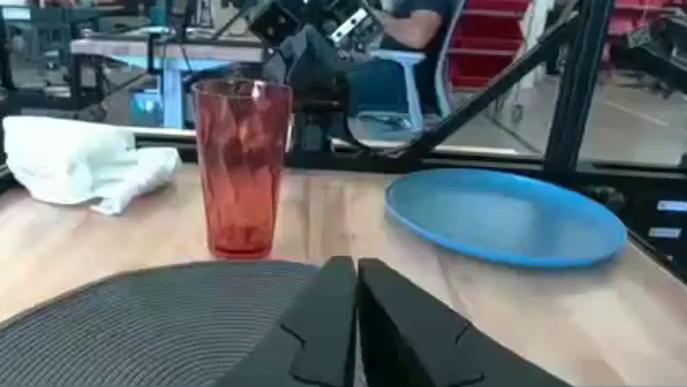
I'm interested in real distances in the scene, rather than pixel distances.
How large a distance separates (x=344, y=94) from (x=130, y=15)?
11.993 feet

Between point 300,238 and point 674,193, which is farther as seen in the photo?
point 674,193

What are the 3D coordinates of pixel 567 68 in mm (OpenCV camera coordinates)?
(307, -172, 738)

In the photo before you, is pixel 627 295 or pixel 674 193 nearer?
pixel 627 295

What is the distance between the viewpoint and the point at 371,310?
0.283 feet

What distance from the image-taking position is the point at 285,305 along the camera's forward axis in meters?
0.43

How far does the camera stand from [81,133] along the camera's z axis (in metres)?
0.60

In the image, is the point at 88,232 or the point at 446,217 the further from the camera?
the point at 446,217

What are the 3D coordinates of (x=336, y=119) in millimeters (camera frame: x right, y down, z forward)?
(-12, -109, 771)

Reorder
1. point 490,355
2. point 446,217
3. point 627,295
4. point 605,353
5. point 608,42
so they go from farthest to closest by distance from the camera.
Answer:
point 608,42
point 446,217
point 627,295
point 605,353
point 490,355

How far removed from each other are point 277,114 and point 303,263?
14.5cm

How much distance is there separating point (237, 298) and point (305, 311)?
1.231 feet

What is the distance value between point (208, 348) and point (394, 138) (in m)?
0.57

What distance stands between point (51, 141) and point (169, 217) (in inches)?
6.38

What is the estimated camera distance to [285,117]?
49.0cm

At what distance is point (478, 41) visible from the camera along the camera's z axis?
384.4 cm

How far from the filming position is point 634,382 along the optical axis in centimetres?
38.4

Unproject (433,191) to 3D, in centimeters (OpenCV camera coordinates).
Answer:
(12.0, -0.2, 72.0)

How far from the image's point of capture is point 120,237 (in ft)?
1.71

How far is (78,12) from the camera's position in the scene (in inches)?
142.08

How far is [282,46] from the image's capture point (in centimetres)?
57.7

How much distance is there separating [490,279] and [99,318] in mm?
348

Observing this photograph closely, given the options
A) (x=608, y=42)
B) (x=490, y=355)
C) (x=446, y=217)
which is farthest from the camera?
(x=608, y=42)
